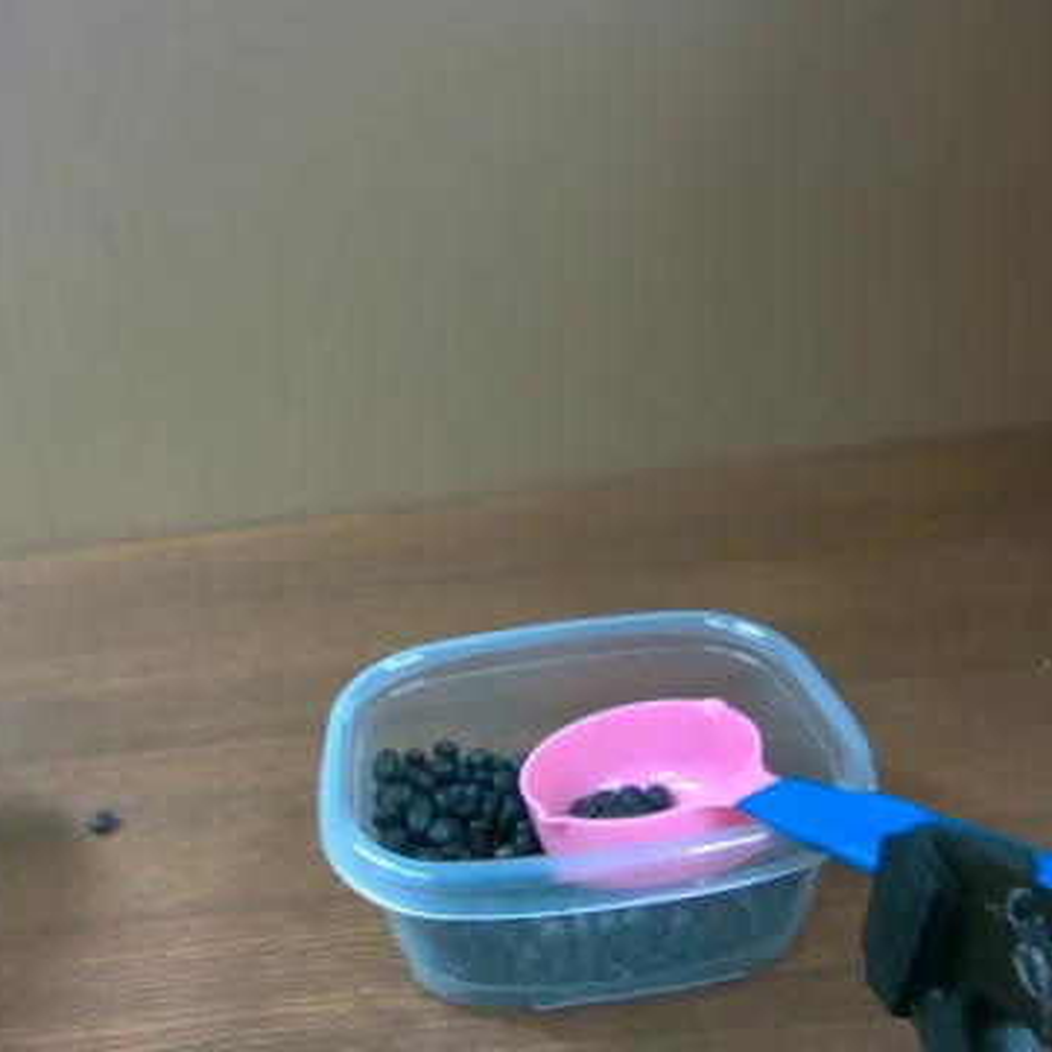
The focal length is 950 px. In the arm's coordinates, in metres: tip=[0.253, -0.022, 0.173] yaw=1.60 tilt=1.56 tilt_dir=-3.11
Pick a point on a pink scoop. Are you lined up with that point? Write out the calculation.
Pink scoop: at (685, 746)
Going straight down, the gripper lands: below the picture
Error right in the picture ≈ 0.065 m
Error up in the picture ≈ 0.185 m
Picture right, in the arm's axes = (cos(yaw), sin(yaw)) = (cos(1.60), sin(1.60)) = (-0.029, 1.000)
Picture up, in the arm's axes = (-sin(yaw), cos(yaw)) = (-1.000, -0.029)
Move = error right * picture right + error up * picture up = 0.065 * (-0.029, 1.000) + 0.185 * (-1.000, -0.029) = (-0.187, 0.060) m
Goal = tip + move = (0.253, -0.022) + (-0.187, 0.060) = (0.066, 0.038) m
Distance to move = sqrt((-0.187)^2 + 0.060^2) = 0.196 m
Lined up (within 0.02 m)? 0.196 >= 0.02, so no
